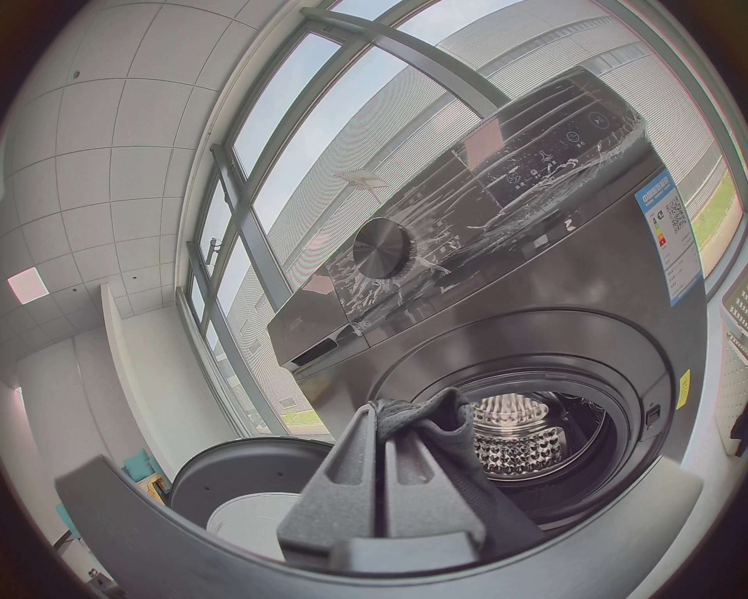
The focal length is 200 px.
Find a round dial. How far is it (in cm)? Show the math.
Position in the image: (383, 244)
Endpoints: (363, 274), (398, 224)
Size in pixels = √((398 − 363)² + (274 − 224)²) = 61 px
Real size ≈ 5.9 cm
Depth = focal length × real size ÷ size in pixels = 200 × 5.9 ÷ 61 = 19.3 cm
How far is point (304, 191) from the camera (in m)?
1.097
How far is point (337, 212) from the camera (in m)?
0.999
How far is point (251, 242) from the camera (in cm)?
125.6
